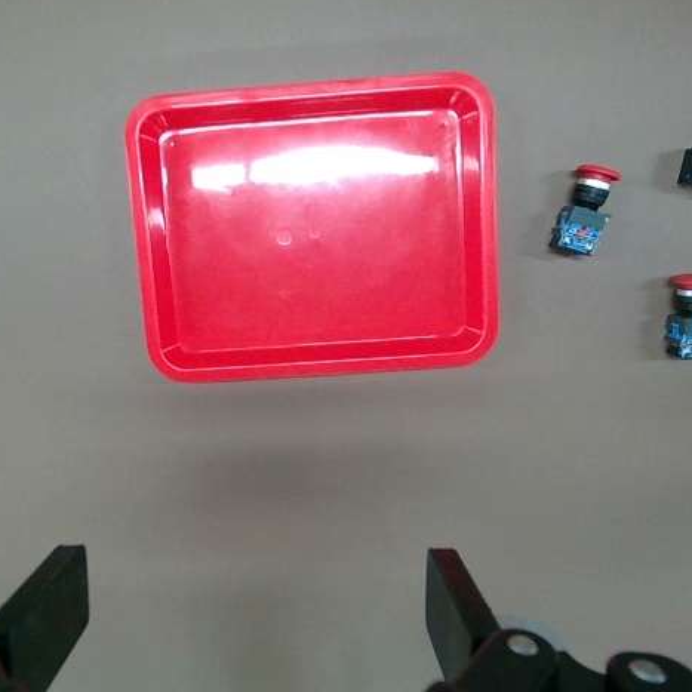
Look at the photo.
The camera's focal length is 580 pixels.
> How deep is the red tray near (313, 225) relative to the fingertips, in the gripper's pointing direction? (Unit: cm)
Approx. 40.2 cm
> Alignment to the red tray near (313, 225), two components please: lateral and vertical. (Unit: cm)
2.7 cm to the right, then 14.0 cm up
